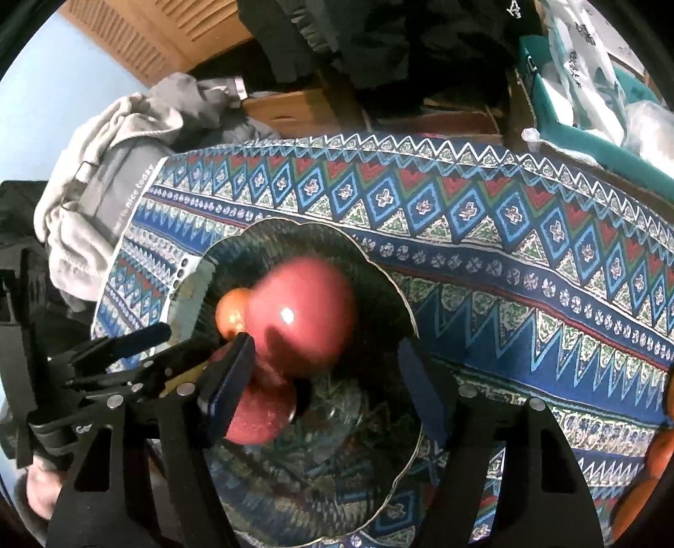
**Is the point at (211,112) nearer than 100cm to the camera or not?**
yep

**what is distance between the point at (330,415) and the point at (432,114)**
roughly 640mm

